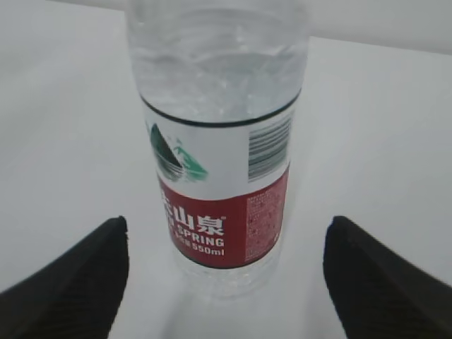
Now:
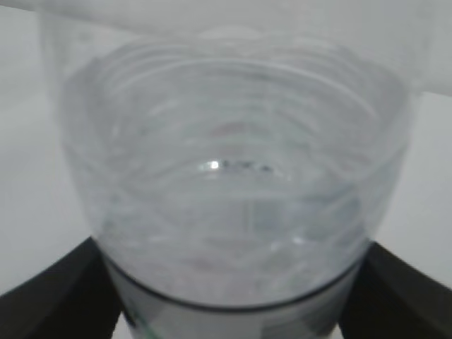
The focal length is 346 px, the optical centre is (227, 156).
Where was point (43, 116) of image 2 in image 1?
[39, 86]
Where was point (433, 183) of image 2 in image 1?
[375, 113]
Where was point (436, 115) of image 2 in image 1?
[380, 62]
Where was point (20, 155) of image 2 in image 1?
[27, 118]
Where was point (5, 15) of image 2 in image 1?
out of view
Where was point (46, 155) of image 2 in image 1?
[51, 117]
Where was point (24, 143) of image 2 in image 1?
[28, 108]
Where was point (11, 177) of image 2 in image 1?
[25, 136]
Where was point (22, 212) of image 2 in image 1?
[42, 161]
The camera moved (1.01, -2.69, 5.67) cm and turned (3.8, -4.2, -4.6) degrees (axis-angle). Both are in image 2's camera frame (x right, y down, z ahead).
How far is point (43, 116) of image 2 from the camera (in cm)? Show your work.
Match in image 1: (39, 86)
Lens distortion: small
Without the rotation = (39, 86) rotated by (-3.8, 4.2, 4.6) degrees = (78, 99)
Parallax in x = 78 − 43 = 35 px
Pixels from centre = 78 − 227 = -149 px
Depth = (focal length × move right − pixels from centre × move ahead) ÷ parallax = (346 × 1.01 − (-149) × 5.67) ÷ 35 = (349.46 − (-844.83)) ÷ 35 = 1194.29 ÷ 35 = 34.1 cm
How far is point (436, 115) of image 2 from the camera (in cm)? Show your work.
Match in image 1: (380, 62)
Lens distortion: small
Without the rotation = (380, 62) rotated by (-3.8, 4.2, 4.6) degrees = (415, 97)
Parallax in x = 415 − 436 = -21 px
Pixels from centre = 415 − 227 = 188 px
Depth = (focal length × move right − pixels from centre × move ahead) ÷ parallax = (346 × 1.01 − 188 × 5.67) ÷ (-21) = (349.46 − 1065.96) ÷ (-21) = -716.5 ÷ (-21) = 34.1 cm
